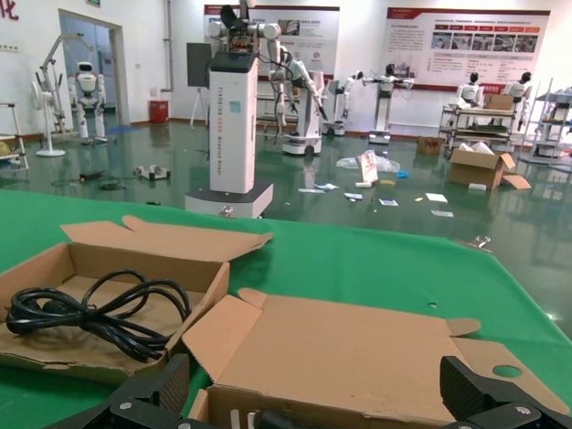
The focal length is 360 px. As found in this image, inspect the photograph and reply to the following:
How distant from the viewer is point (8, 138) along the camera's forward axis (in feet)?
13.277

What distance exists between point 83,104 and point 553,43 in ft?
25.054

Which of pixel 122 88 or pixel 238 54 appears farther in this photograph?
pixel 122 88

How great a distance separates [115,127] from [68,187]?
138.06 inches

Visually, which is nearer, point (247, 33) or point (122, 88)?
point (247, 33)

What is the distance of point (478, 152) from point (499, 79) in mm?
2826

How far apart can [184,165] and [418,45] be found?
4764 mm

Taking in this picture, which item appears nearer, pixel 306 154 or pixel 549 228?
pixel 549 228

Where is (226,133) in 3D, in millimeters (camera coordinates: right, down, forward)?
(-425, -578, 2548)

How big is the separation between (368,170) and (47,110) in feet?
14.873

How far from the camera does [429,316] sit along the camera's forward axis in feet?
1.589

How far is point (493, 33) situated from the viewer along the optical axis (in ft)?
20.133

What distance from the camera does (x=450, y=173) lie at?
15.540ft

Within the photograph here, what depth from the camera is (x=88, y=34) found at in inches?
224.28

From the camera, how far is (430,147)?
6317mm

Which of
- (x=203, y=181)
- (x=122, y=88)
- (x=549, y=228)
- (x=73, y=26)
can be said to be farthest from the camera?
(x=122, y=88)

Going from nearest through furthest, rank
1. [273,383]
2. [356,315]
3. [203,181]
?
[273,383]
[356,315]
[203,181]

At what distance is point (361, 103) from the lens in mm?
6771

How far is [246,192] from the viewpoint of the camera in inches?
105.90

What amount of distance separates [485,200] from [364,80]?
3646mm

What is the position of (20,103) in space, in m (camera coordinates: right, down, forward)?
(-3.528, -1.470, 4.718)

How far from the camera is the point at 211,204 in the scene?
8.104ft

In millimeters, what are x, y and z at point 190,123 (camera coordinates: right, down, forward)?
(-1901, -1820, 7132)
